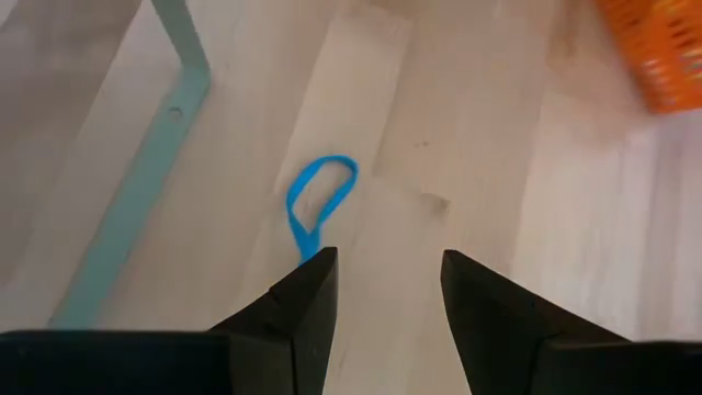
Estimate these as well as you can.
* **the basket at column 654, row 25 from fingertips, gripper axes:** Right 187 mm, up 86 mm and forward 162 mm.
